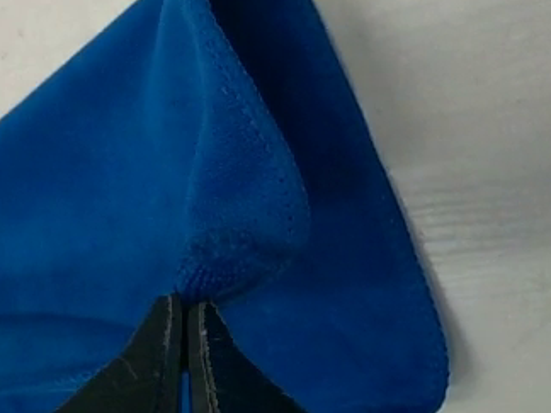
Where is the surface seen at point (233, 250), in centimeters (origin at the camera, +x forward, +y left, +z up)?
(15.9, 1.0, -1.1)

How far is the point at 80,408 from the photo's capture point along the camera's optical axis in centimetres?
8.2

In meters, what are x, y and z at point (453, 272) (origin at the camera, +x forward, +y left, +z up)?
(0.194, -0.049, -0.019)

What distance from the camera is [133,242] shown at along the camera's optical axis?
0.246 m

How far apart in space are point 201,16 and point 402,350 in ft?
0.376

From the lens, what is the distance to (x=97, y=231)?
25.3 centimetres

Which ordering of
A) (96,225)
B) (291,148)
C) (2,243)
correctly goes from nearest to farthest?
(291,148)
(96,225)
(2,243)

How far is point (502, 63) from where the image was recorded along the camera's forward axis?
171 mm

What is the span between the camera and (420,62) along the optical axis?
0.591 feet

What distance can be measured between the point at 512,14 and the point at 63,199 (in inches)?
6.67

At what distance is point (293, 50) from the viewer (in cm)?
19.2

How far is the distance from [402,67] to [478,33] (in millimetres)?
20

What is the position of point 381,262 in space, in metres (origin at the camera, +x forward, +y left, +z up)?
(0.202, -0.031, -0.017)

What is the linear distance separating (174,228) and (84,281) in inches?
2.25

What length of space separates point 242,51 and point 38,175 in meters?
0.107

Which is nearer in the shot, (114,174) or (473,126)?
(473,126)

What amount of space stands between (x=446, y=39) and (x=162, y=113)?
8.9 cm

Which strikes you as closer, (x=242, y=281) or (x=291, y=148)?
(x=242, y=281)

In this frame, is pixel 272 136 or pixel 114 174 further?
pixel 114 174

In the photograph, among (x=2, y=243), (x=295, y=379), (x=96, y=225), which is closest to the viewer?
(x=295, y=379)

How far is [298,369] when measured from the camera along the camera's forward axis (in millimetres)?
223

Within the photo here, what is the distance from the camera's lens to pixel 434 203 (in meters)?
0.190

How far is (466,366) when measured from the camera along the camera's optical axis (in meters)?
0.202
